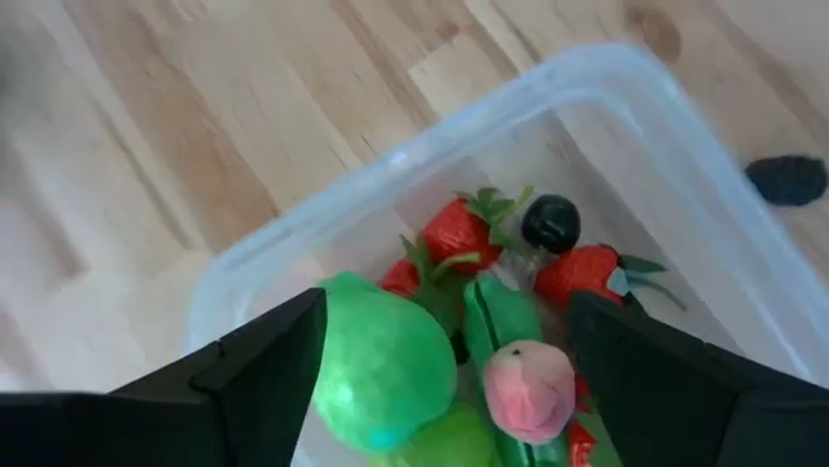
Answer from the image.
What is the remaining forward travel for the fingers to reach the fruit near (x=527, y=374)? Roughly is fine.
18 millimetres
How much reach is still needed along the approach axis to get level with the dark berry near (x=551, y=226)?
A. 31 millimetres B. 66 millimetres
B.
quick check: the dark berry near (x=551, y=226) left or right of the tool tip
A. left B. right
B.
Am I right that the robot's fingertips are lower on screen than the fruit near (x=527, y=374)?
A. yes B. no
B.
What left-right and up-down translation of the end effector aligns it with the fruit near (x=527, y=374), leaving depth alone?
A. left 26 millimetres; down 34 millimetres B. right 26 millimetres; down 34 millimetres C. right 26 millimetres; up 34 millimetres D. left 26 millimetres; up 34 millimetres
B.
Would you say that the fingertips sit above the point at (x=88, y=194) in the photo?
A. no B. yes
A.
